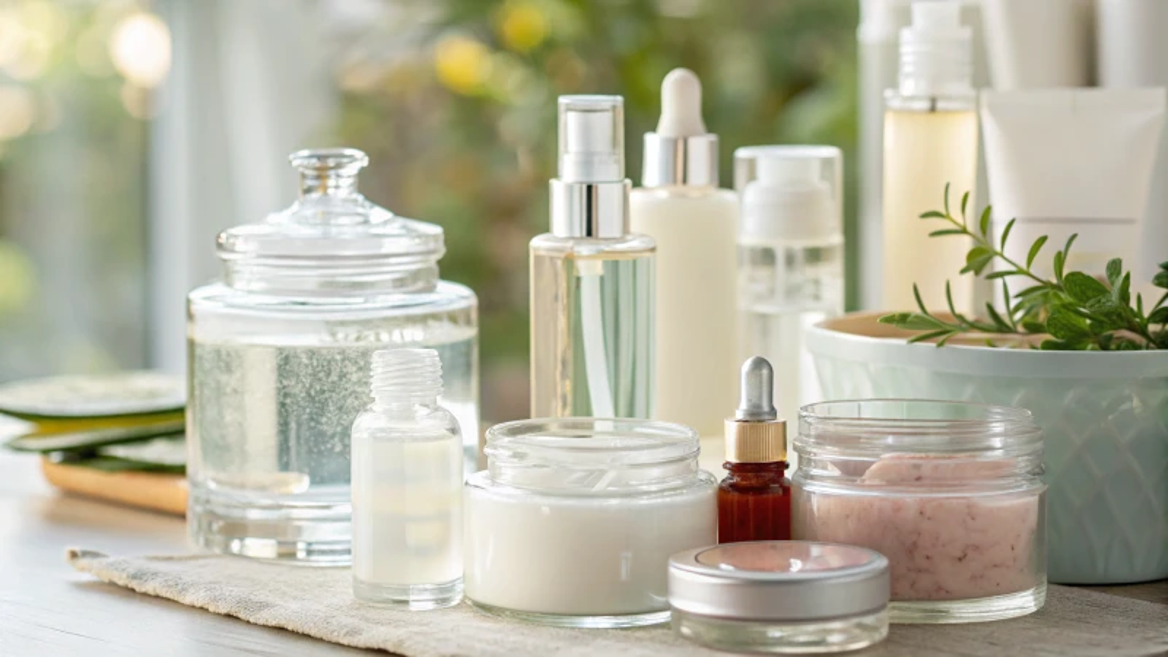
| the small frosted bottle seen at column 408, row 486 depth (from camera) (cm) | 69 |
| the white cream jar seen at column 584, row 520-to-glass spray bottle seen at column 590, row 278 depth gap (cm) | 12 |
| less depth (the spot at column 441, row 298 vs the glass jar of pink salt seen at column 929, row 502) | glass jar of pink salt seen at column 929, row 502 |
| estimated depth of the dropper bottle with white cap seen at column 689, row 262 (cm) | 86 |
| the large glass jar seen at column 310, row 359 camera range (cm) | 75 |
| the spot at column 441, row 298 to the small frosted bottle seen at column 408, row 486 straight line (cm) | 11 |
